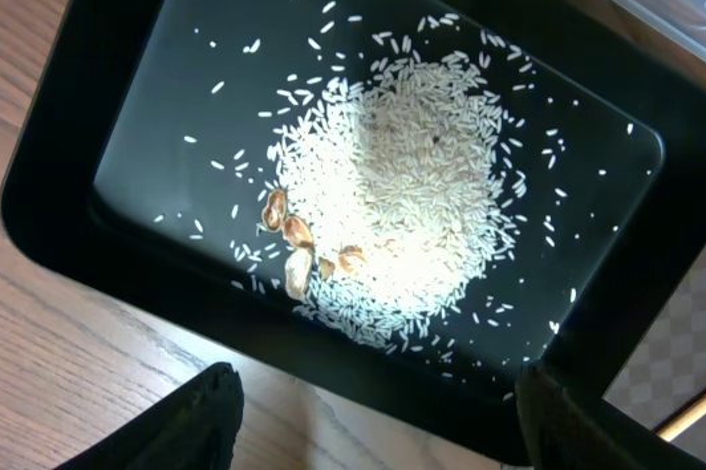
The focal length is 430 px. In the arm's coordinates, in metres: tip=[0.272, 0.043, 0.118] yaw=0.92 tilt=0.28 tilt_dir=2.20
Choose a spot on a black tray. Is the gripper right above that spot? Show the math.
Black tray: at (78, 225)
Where the gripper would land: (355, 252)
Gap right in the picture ≈ -0.130 m
Gap up in the picture ≈ 0.015 m
Picture right, in the arm's axes = (cos(yaw), sin(yaw)) = (cos(0.92), sin(0.92)) = (0.606, 0.796)
Picture up, in the arm's axes = (-sin(yaw), cos(yaw)) = (-0.796, 0.606)
Move = gap right × picture right + gap up × picture up = -0.130 × (0.606, 0.796) + 0.015 × (-0.796, 0.606) = (-0.091, -0.094) m
New position = tip + move = (0.272, 0.043) + (-0.091, -0.094) = (0.181, -0.051) m
Length of the move = √((-0.091)² + (-0.094)²) = 0.131 m
Lined up (within 0.02 m)? 0.131 ≥ 0.02, so no
